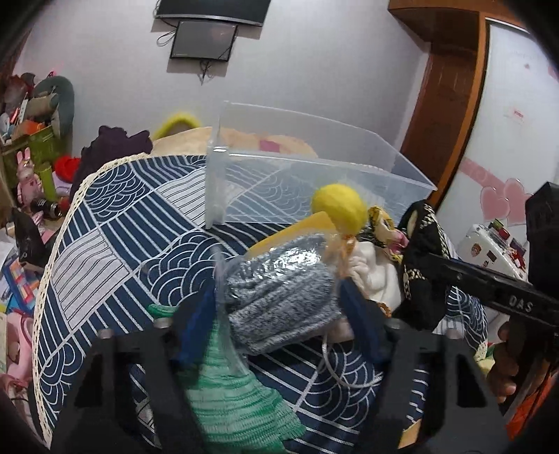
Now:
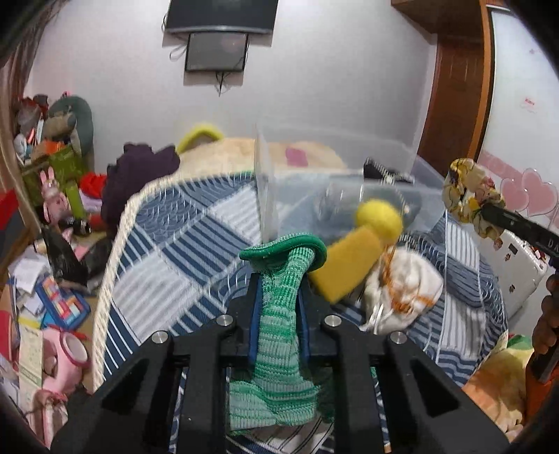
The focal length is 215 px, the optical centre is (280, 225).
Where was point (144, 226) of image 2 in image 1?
[91, 204]
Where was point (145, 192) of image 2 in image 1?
[100, 170]
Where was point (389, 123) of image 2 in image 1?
[371, 124]
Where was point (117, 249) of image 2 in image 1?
[63, 227]
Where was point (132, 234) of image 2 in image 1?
[79, 212]
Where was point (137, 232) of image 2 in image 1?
[84, 209]
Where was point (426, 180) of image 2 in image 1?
[401, 172]
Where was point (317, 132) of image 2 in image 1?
[284, 115]
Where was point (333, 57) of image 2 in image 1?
[321, 54]
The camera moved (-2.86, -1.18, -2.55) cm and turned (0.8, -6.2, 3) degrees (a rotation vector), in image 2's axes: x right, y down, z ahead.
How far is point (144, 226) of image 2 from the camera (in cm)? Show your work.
Match in image 1: (91, 204)
Lens distortion: too large to triangulate
Depth ≈ 20.8 cm
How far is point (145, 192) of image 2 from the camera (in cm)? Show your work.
Match in image 1: (100, 170)
Lens distortion: too large to triangulate
Depth ≈ 26.2 cm
